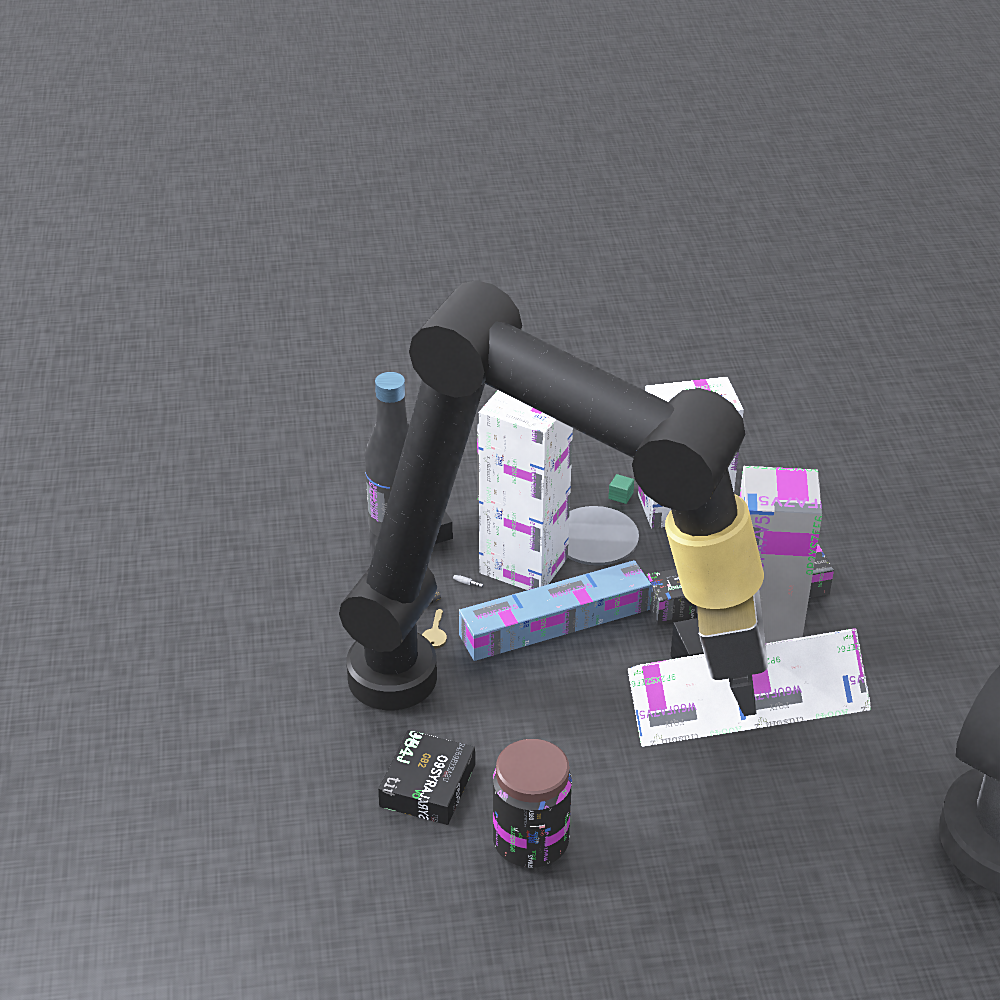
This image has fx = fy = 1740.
Q: How far back from the lens is the jar seen at (531, 803) in metres? No need to be exact.
A: ~1.5 m
Q: what depth is the box seen at (554, 610) at
Measure in metres. No need to be exact.
A: ~1.8 m
Q: How far away from the viewer does the surface at (434, 772) sit in metres? No need to be exact.
A: ~1.6 m
Q: Who's closer to the camera, the surface at (470, 586) or the surface at (650, 821)?
A: the surface at (650, 821)
Q: Tell me how far into the scene the cube seen at (621, 489) sits, measured from the camera. Measure in metres. No need to be exact.
A: ~2.0 m
Q: What's the range from the camera to the surface at (606, 584) in metres? No need to be exact.
A: ~1.8 m
